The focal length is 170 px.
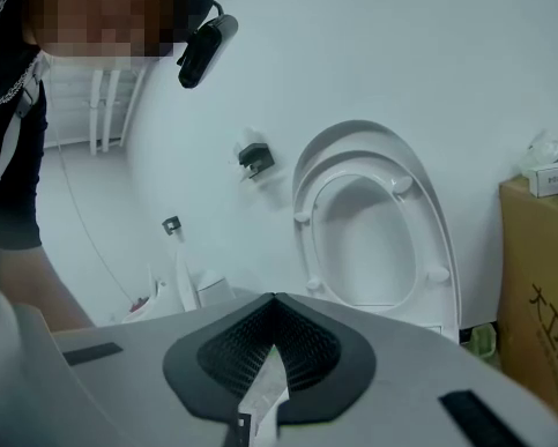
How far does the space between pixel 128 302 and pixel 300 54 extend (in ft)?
8.74

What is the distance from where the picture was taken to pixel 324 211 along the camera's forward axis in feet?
1.50

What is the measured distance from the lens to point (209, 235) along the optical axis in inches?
45.11

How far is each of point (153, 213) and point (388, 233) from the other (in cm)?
211.6

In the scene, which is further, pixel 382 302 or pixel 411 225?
pixel 382 302

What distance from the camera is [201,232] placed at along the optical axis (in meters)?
1.20

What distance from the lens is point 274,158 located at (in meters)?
0.70

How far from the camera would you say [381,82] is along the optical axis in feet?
1.29

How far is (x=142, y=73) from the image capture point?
1.02 metres

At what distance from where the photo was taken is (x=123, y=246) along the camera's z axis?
5.644 feet

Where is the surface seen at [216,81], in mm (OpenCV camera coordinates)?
(-330, -736, 718)

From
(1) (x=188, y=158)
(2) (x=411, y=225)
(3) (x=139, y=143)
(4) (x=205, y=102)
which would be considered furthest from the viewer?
(3) (x=139, y=143)

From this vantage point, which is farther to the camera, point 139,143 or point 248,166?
point 139,143

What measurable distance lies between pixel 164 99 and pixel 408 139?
1582 millimetres

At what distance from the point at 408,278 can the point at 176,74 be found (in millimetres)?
1629

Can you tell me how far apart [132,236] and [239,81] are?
219.4 cm

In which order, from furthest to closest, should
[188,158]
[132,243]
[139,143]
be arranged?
[132,243] → [139,143] → [188,158]

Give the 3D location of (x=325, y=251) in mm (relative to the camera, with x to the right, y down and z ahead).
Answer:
(124, 76, 463)

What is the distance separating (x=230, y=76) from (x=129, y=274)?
2.28 meters

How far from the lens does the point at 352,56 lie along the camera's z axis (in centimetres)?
39.9

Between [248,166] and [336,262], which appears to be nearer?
[336,262]

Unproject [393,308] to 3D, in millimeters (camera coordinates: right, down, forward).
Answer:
(254, 196, 337)

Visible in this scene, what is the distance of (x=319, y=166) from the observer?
0.38m
